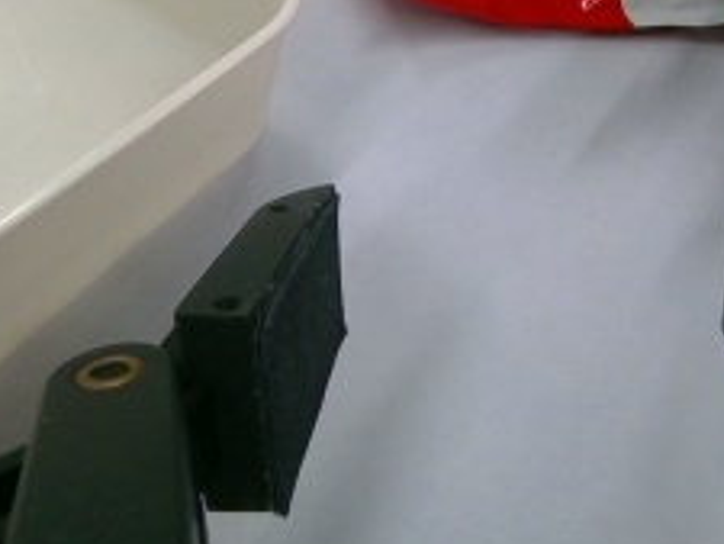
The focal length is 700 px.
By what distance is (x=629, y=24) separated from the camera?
23.9 centimetres

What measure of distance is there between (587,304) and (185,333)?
13.5 centimetres

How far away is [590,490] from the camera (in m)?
0.163

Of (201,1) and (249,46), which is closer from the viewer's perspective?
(249,46)

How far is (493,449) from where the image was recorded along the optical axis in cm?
16.5

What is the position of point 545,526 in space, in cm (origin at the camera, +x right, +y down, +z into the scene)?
(4.2, 5.8, 15.8)

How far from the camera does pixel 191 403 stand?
0.254ft

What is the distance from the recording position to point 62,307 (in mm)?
163

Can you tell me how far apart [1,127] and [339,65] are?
0.090 metres

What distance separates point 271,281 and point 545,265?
12.4cm

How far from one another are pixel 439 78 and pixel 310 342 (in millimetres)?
144

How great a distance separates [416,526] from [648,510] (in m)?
0.057

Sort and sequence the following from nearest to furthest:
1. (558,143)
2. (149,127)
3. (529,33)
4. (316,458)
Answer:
(149,127)
(316,458)
(558,143)
(529,33)

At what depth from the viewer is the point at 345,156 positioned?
7.79 inches

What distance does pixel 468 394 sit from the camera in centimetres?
17.0

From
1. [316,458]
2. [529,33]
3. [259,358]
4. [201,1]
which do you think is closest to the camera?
[259,358]

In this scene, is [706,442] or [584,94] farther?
[584,94]

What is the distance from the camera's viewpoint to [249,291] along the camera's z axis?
81mm

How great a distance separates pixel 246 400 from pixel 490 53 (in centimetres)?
17.9

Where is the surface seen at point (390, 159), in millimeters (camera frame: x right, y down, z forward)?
(9, -32, 200)

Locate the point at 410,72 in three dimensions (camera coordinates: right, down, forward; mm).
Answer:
(15, -63, 216)

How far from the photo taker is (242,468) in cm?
8.2

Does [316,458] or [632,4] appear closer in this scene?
[316,458]
